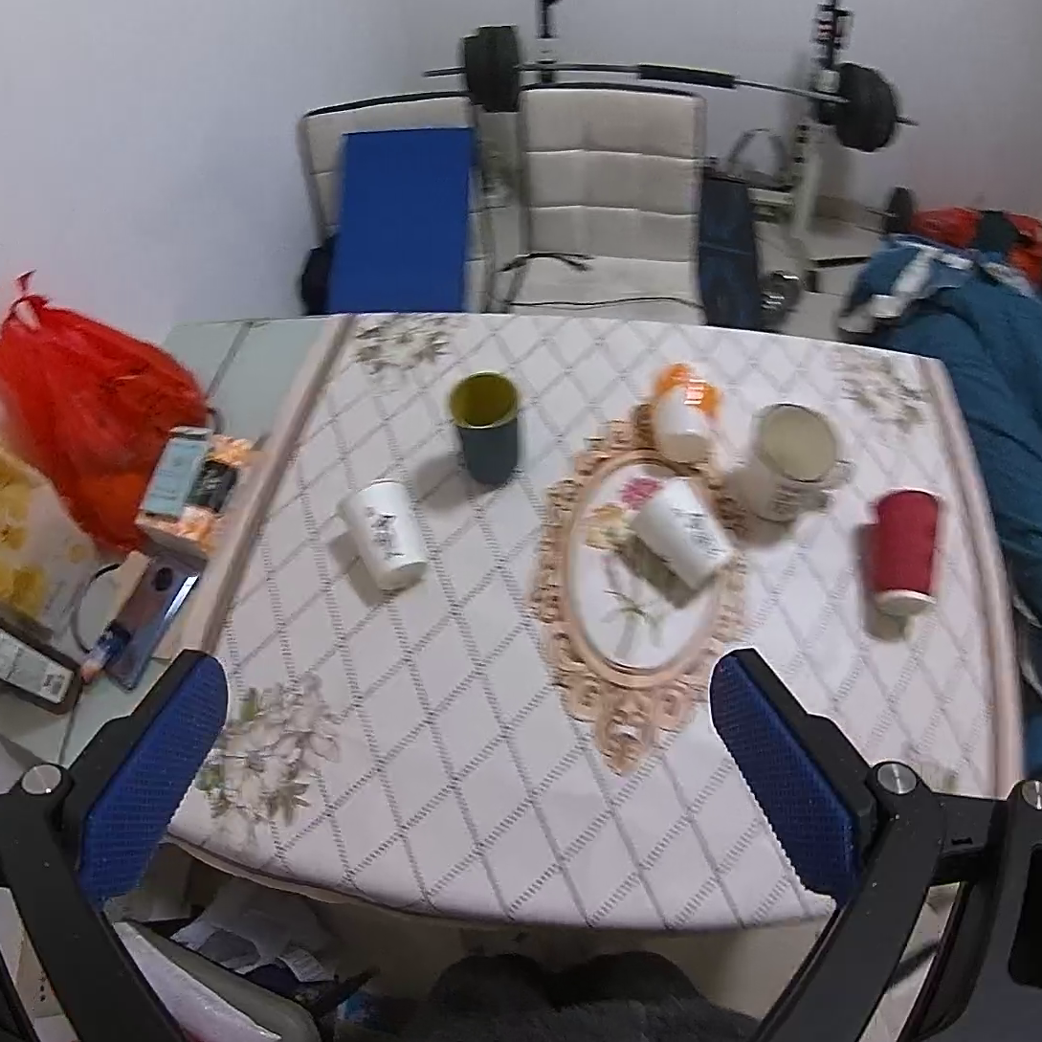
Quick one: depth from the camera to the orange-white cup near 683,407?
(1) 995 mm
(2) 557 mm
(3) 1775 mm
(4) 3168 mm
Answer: 2
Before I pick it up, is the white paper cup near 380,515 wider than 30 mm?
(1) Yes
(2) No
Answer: 1
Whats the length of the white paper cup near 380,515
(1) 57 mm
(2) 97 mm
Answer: 2
